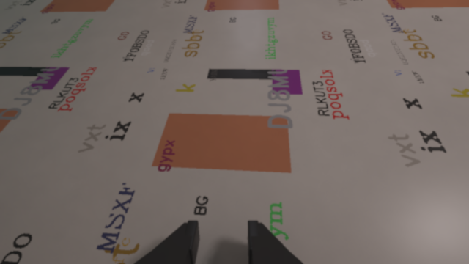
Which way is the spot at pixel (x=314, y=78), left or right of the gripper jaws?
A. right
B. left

A. right

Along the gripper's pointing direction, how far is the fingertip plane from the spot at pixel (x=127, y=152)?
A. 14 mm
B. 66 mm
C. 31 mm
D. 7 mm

B. 66 mm

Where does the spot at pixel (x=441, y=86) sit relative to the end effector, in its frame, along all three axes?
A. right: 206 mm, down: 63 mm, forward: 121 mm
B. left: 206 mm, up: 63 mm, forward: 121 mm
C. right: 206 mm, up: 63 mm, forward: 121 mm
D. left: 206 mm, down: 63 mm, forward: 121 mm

C. right: 206 mm, up: 63 mm, forward: 121 mm

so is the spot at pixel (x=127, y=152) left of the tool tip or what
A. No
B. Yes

B. Yes

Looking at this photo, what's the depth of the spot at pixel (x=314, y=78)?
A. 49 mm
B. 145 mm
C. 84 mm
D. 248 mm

D. 248 mm

